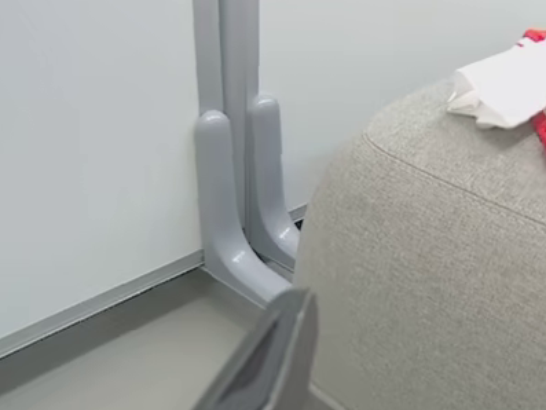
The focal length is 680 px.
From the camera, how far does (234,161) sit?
2.508 feet

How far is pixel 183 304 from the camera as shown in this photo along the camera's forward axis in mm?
809

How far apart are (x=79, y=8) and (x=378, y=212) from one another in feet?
1.00

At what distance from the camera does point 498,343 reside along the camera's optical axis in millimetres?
382

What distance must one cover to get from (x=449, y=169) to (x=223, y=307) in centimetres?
43.6

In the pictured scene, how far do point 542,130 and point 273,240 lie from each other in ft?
1.41

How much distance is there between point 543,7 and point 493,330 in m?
0.88

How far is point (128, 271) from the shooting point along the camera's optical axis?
724 mm

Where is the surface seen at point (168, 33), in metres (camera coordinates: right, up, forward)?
(-0.088, 0.152, 0.652)

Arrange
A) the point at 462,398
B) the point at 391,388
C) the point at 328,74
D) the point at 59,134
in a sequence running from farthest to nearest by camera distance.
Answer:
1. the point at 328,74
2. the point at 59,134
3. the point at 391,388
4. the point at 462,398

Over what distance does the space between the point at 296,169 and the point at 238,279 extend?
167 mm

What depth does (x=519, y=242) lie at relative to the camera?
14.93 inches

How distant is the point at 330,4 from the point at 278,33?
7.8 centimetres

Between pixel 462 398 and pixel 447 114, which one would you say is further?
pixel 447 114

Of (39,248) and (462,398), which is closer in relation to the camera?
(462,398)

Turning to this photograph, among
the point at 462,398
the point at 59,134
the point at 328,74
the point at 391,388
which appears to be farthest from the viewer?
the point at 328,74

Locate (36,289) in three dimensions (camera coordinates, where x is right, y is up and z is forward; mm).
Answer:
(-208, -78, 660)

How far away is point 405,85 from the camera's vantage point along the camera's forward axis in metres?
0.92

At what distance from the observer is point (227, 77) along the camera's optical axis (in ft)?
2.36

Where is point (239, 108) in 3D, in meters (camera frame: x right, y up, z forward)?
(-0.030, 0.101, 0.742)

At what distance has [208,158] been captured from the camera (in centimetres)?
72.2

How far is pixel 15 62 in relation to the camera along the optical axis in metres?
0.57
